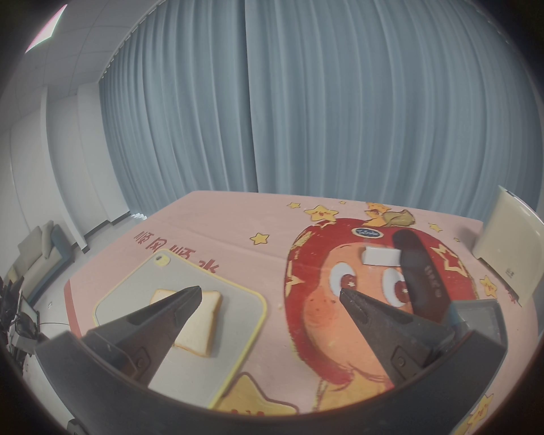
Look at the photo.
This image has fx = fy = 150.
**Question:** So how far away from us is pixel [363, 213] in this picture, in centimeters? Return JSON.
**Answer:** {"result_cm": 33.5}

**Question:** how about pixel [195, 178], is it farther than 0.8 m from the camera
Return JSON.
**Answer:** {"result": true}

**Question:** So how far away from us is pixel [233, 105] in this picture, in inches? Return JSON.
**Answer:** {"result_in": 30.6}

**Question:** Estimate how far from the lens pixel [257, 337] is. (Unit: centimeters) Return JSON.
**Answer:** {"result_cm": 13.2}

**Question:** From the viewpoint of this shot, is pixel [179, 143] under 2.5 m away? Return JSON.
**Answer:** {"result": true}

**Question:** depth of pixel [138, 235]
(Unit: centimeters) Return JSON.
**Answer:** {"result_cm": 31.7}

